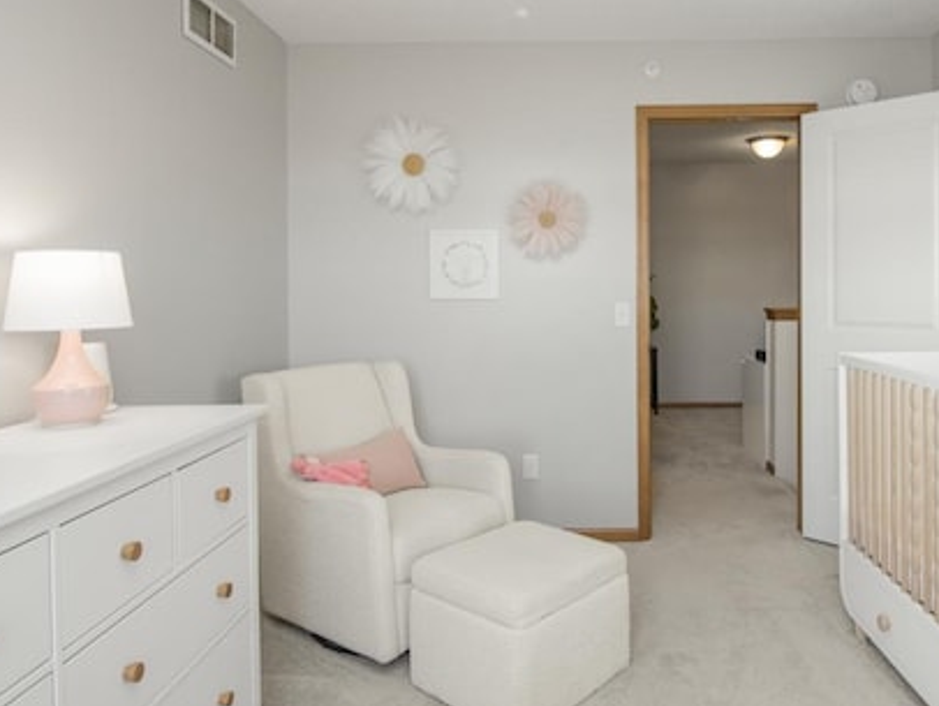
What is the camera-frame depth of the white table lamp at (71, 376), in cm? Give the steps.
Edges: (65, 249), (65, 425)
Physical size parallel to the image plane: about 37.7 cm
Size in the image = 425 - 249 = 176 px
Focal length: about 680 px
Distance from the camera = focal length * physical size / size in the image = 680 * 37.7 / 176 = 145.7 cm
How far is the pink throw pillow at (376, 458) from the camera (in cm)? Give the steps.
Edges: (325, 459), (403, 430)
Physical size parallel to the image plane: about 30.9 cm
Size in the image = sqrt((403 - 325)^2 + (459 - 430)^2) = 83 px
Distance from the camera = focal length * physical size / size in the image = 680 * 30.9 / 83 = 253.2 cm
